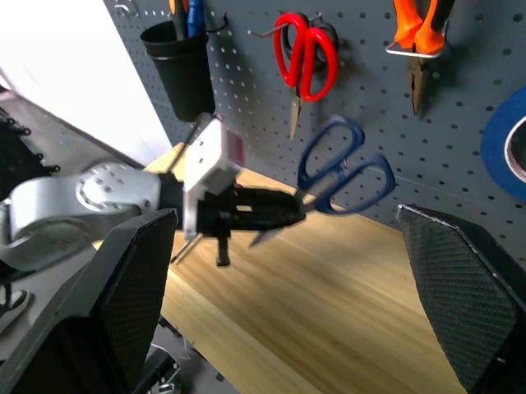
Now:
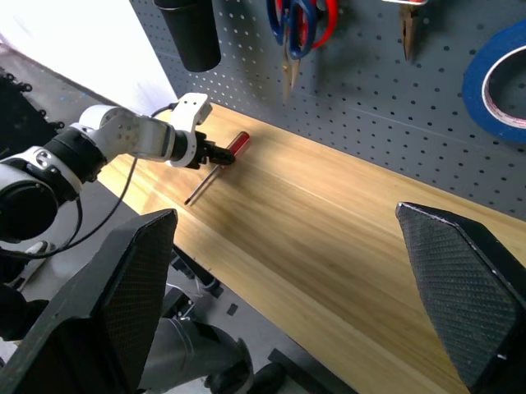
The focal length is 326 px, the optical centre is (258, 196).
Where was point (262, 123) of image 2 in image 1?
[258, 175]
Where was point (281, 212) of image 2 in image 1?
[277, 275]
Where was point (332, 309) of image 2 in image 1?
out of view
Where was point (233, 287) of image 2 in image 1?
[219, 366]
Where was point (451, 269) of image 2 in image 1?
on the gripper
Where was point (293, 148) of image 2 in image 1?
hidden
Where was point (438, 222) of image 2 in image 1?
on the gripper
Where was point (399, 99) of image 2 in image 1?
[407, 156]
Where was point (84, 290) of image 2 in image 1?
on the gripper
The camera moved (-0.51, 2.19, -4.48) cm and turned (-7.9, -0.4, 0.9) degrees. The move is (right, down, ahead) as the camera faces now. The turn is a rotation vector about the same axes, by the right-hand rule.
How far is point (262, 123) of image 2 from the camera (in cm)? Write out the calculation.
Same point in image 1: (258, 175)
Lens distortion: small
Without the rotation = (258, 175) rotated by (7.9, 0.4, -0.9) degrees = (260, 129)
Parallax in y = 129 - 123 = 6 px, too small to triangulate
Depth ≈ 65.9 cm
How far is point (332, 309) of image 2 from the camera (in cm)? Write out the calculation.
Same point in image 1: out of view, so can't triangulate
Depth ≈ 40.2 cm
